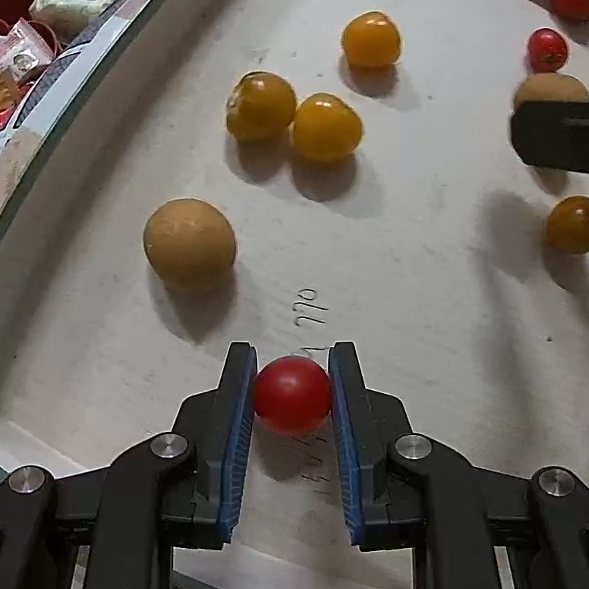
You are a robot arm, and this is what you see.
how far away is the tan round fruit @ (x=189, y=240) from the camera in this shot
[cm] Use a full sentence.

The tan round fruit @ (x=189, y=240) appears at a camera distance of 12.1 centimeters.

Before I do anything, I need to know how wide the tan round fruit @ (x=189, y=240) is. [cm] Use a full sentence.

The tan round fruit @ (x=189, y=240) is approximately 2.4 centimeters in width.

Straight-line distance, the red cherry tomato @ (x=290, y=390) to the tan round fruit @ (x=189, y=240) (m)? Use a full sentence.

Taking depth into account, the red cherry tomato @ (x=290, y=390) and the tan round fruit @ (x=189, y=240) are 0.047 meters apart.

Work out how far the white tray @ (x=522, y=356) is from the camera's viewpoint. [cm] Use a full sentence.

The depth of the white tray @ (x=522, y=356) is 14.3 centimeters.

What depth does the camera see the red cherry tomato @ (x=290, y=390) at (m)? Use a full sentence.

The red cherry tomato @ (x=290, y=390) lies at roughly 0.108 meters from the camera.

